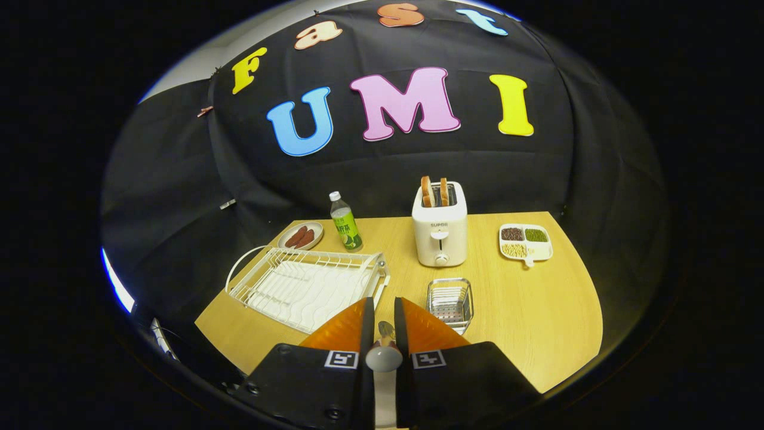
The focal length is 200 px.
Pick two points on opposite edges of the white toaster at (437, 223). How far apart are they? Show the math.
Real span ≈ 11.3 cm
Endpoints: (414, 224), (467, 223)
Span in pixels = sqrt((467 - 414)^2 + (224 - 223)^2) = 53 px
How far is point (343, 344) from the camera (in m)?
0.07
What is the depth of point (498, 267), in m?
0.41
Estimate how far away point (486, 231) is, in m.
0.54
